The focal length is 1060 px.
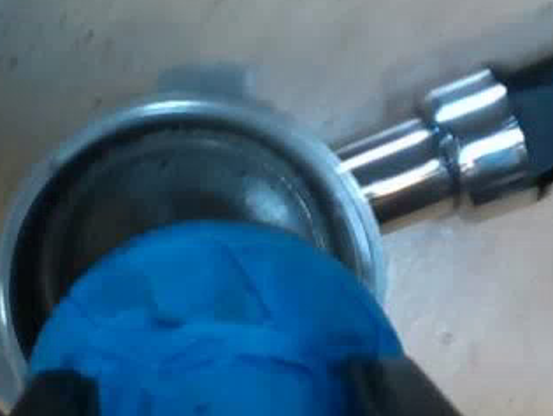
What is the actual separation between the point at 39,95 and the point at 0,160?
0.047 feet

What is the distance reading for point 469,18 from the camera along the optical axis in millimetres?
207

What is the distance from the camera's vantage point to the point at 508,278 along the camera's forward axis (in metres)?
0.207

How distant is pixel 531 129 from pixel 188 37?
64 millimetres

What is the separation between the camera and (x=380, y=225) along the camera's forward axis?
0.617 feet

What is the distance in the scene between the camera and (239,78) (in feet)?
0.661

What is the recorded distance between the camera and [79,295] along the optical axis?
0.130m

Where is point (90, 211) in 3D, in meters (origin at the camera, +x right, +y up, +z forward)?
(-0.030, -0.001, 0.172)

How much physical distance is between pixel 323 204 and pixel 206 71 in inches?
1.88

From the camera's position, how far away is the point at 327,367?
0.121 metres

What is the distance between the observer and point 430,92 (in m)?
0.189

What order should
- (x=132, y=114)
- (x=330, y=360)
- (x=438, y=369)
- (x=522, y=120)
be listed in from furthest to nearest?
(x=438, y=369)
(x=522, y=120)
(x=132, y=114)
(x=330, y=360)

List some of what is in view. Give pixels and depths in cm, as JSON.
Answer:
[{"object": "blue tamper", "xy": [208, 315], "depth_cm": 12.3}]

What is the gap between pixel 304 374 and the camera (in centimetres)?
11.6

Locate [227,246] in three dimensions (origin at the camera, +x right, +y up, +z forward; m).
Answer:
(-0.006, -0.005, 0.128)

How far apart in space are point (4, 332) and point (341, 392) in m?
0.066

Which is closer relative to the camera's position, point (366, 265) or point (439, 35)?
point (366, 265)
